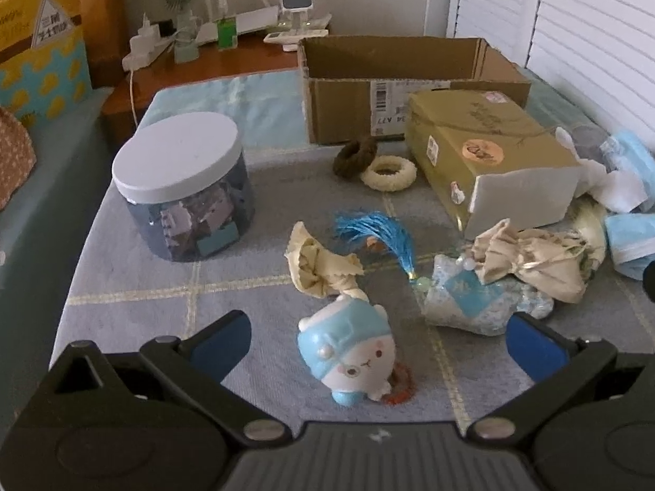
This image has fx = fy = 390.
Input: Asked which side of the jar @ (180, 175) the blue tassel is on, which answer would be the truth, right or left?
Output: right
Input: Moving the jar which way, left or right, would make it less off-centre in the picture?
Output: right
